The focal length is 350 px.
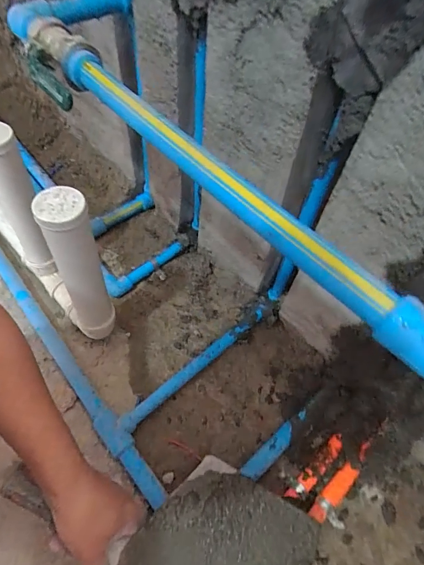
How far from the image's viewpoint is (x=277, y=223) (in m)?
0.239

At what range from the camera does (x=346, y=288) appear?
8.57 inches

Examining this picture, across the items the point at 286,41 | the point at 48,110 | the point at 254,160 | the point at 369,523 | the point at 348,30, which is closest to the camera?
the point at 348,30

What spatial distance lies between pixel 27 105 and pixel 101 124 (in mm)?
300

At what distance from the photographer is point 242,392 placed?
566 mm

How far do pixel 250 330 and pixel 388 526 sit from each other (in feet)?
1.089

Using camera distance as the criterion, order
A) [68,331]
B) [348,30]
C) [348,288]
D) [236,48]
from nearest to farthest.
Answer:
1. [348,288]
2. [348,30]
3. [236,48]
4. [68,331]

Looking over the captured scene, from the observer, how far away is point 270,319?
0.619m

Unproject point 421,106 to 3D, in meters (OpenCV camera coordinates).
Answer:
(0.162, -0.136, 0.270)

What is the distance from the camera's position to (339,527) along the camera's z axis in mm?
465

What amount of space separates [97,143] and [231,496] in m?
0.692

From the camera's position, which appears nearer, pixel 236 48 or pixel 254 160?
pixel 236 48

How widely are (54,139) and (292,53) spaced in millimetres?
676

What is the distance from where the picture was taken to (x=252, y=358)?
0.592 m

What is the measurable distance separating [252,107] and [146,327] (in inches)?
15.21

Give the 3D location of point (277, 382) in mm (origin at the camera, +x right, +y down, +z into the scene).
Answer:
(108, 165, 570)

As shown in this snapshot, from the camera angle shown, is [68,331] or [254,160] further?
[68,331]

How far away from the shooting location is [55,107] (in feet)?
2.607

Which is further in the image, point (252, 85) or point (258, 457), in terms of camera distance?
point (258, 457)

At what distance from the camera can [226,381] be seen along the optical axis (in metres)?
0.573

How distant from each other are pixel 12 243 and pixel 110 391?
35.8cm

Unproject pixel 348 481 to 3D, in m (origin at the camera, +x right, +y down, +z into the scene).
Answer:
(0.189, 0.277, 0.481)

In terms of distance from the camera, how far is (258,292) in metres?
0.614
